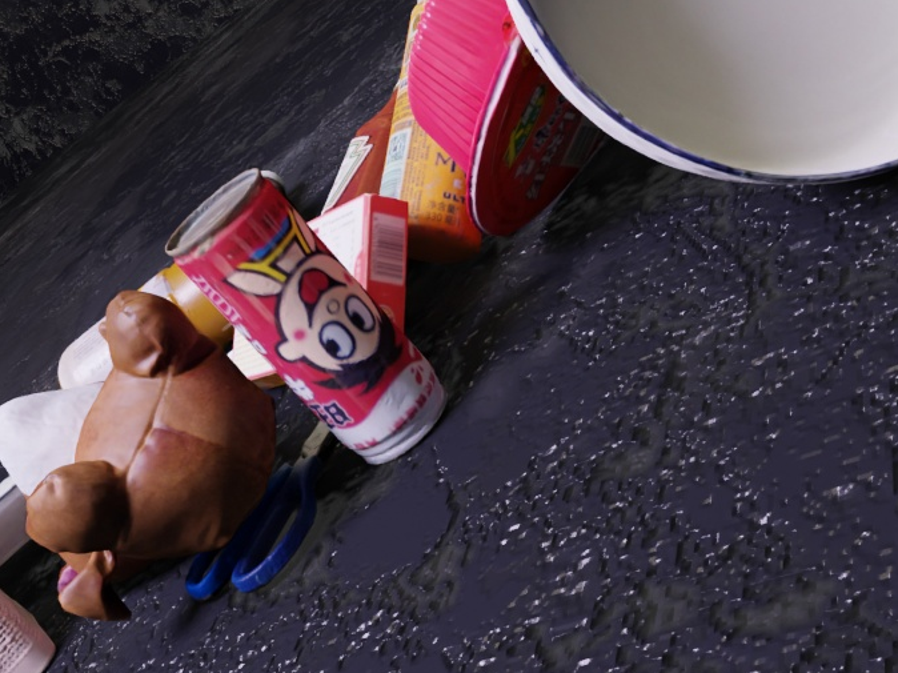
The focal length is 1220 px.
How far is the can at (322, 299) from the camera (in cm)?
53.2
